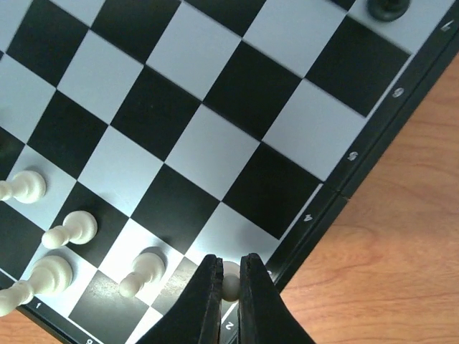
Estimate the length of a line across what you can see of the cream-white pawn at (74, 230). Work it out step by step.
Actual span: about 2.3 cm
Edges: (51, 249), (93, 216)
Span in the image = sqrt((93 - 51)^2 + (249 - 216)^2) = 53 px
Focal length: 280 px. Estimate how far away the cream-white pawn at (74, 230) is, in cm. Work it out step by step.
Distance = focal length * actual span / span in the image = 280 * 2.3 / 53 = 12.2 cm
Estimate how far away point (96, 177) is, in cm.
13.3
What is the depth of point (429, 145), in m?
0.13
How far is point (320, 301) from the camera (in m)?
0.14
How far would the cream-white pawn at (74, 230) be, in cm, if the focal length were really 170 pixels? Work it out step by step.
Distance = focal length * actual span / span in the image = 170 * 2.3 / 53 = 7.4 cm
